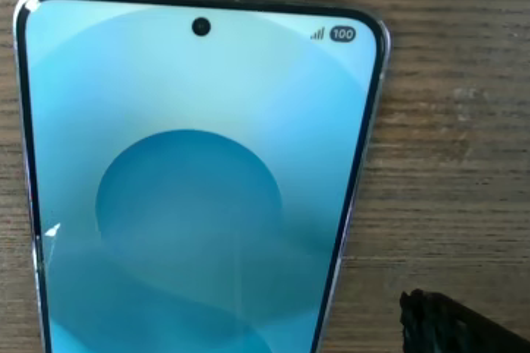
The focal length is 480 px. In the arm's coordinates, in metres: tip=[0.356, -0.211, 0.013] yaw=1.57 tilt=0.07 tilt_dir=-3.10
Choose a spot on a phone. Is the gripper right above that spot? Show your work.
Phone: pixel (195, 202)
Spot straight below the gripper: (192, 262)
Offset right in the picture: about 0.000 m
Offset up in the picture: about 0.016 m
Picture right, in the arm's axes = (cos(yaw), sin(yaw)) = (cos(1.57), sin(1.57)) = (0.001, 1.000)
Picture up, in the arm's axes = (-sin(yaw), cos(yaw)) = (-1.000, 0.001)
Move = offset right * picture right + offset up * picture up = 0.000 * (0.001, 1.000) + 0.016 * (-1.000, 0.001) = (-0.016, 0.000) m
New position = tip + move = (0.356, -0.211) + (-0.016, 0.000) = (0.340, -0.211) m
Length of the move = sqrt((-0.016)^2 + 0.000^2) = 0.016 m
Lined up (within 0.02 m)? 0.016 < 0.02, so yes
